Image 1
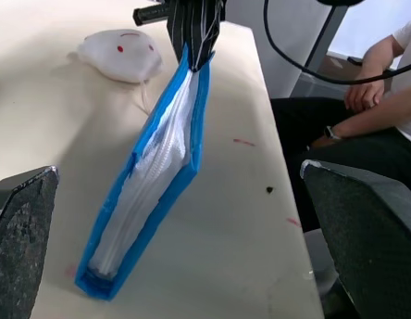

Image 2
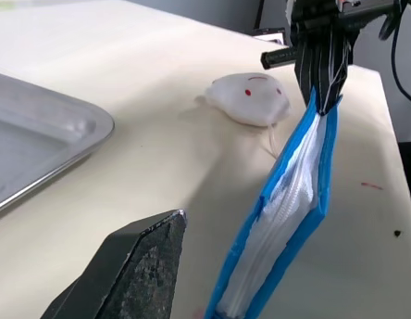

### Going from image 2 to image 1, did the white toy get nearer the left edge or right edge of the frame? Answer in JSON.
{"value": "left edge"}

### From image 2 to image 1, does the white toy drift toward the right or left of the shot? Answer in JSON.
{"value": "left"}

